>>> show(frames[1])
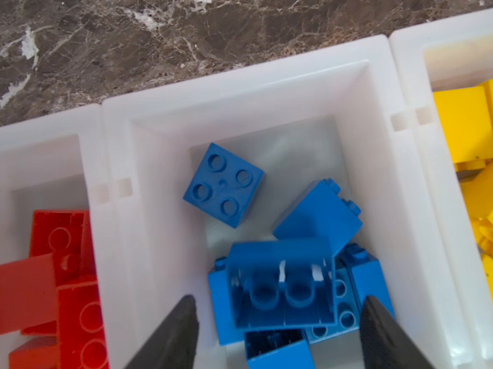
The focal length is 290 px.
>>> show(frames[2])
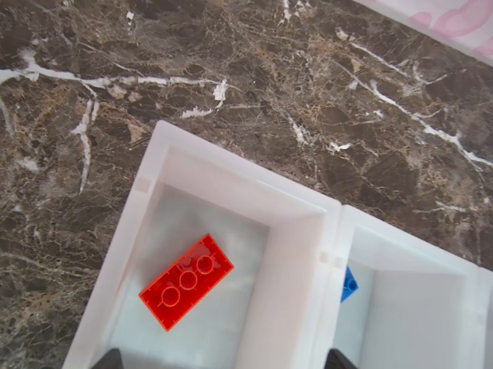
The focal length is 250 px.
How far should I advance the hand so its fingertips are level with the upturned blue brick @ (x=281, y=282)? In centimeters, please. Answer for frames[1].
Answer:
2.8
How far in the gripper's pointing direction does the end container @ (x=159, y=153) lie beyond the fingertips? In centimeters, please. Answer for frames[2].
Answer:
7.2
